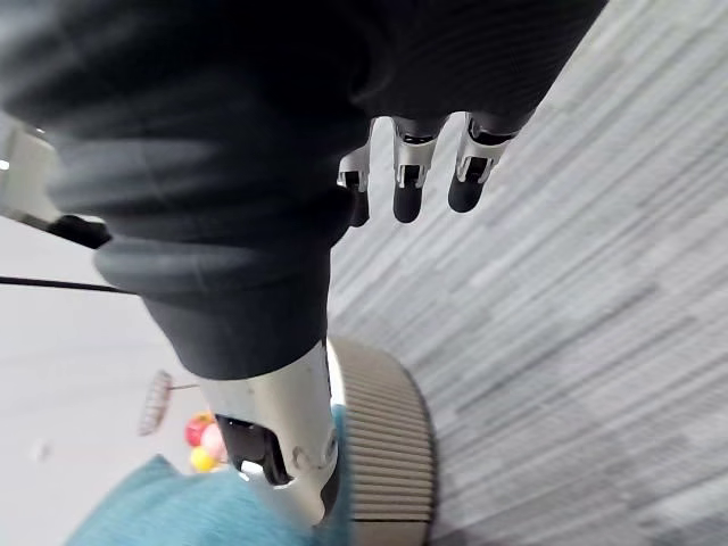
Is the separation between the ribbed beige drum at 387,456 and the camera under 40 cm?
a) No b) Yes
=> a
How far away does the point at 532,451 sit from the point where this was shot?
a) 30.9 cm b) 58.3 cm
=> b
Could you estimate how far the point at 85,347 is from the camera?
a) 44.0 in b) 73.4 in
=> a
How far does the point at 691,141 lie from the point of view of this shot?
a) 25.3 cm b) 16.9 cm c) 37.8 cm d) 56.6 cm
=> d
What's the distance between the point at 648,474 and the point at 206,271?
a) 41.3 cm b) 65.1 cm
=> b
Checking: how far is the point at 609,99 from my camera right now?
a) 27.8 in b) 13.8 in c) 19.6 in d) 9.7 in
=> a
